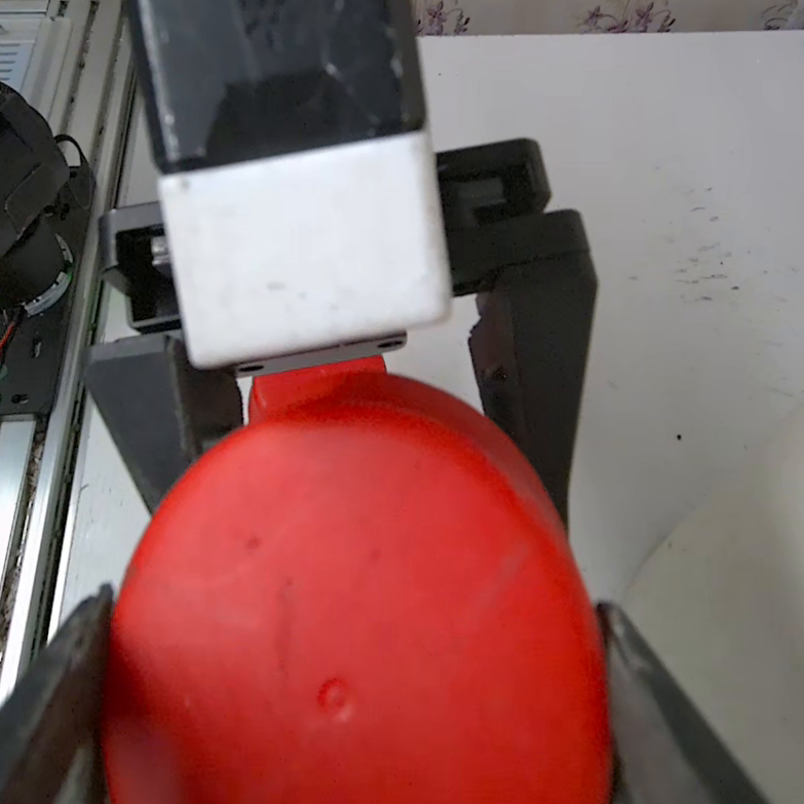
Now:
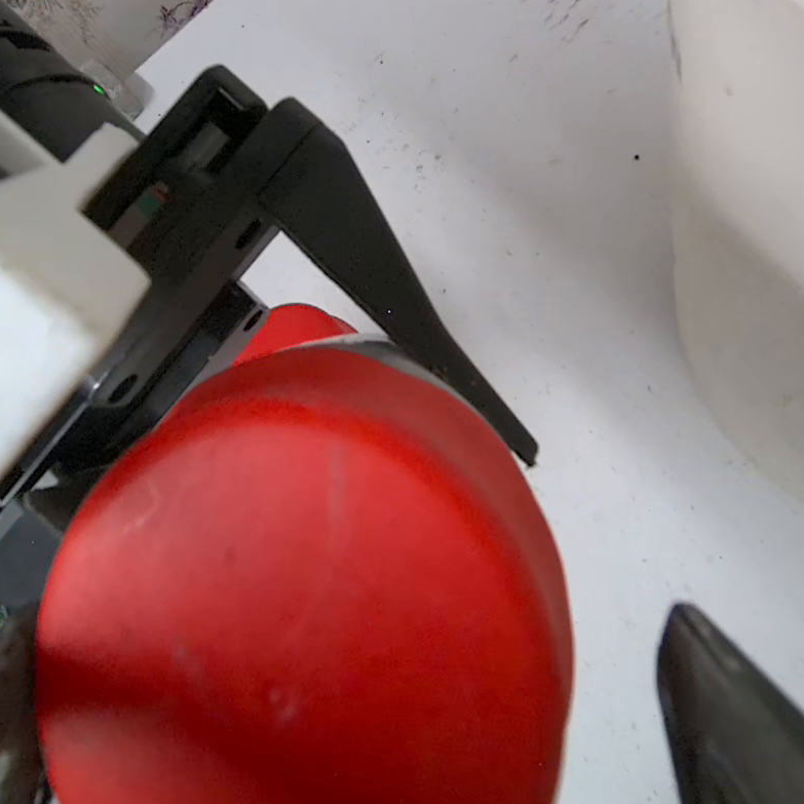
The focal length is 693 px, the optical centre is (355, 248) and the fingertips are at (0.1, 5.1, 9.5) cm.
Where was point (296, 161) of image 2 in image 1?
[549, 265]
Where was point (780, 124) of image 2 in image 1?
out of view
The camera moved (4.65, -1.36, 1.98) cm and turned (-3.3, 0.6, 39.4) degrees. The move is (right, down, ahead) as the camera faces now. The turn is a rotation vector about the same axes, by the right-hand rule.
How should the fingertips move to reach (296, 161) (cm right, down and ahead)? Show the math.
Match in image 1: (549, 265)
Lens distortion: small
With the camera's turn undone = (549, 265) rotated by (3.3, -0.6, -39.4) degrees = (496, 103)
Parallax in x = 496 − 296 = 200 px
Pixels from centre = 496 − 355 = 141 px
Depth = (focal length × move right − pixels from centre × move ahead) / parallax = (693 × 4.65 − 141 × 1.98) / 200 = (3222.45 − 279.18) / 200 = 2943.27 / 200 = 14.7 cm
Right of the camera ≈ -1.3 cm
Down from the camera ≈ -1.7 cm
Offset = (right, down, depth) − fingertips = (-1.3, -1.7, 14.7) − (0.1, 5.1, 9.5) = (-1.4, -6.8, 5.2) cm
If I closed now, would that point be between the fingertips? no
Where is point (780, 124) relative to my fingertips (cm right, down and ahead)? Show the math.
Match in image 1: out of view, so can't triangulate
Depth ≈ 14.6 cm
Right of the camera ≈ 9.0 cm
Down from the camera ≈ -2.4 cm
Offset = (right, down, depth) − fingertips = (9.0, -2.4, 14.6) − (0.1, 5.1, 9.5) = (8.9, -7.5, 5.1) cm
If I closed now, would that point be between the fingertips? no
